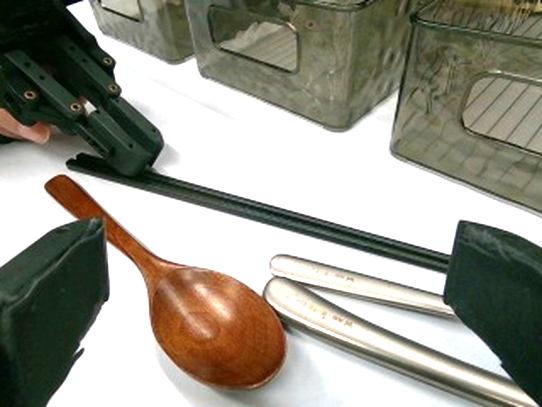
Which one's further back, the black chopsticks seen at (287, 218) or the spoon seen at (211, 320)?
black chopsticks
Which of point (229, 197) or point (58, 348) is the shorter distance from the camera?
point (58, 348)
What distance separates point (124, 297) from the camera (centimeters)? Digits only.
16.5
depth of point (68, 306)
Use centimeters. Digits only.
6.5
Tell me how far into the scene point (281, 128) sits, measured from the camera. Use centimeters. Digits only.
25.0
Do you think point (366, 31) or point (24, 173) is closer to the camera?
point (366, 31)
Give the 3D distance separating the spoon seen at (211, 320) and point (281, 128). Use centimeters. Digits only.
15.2
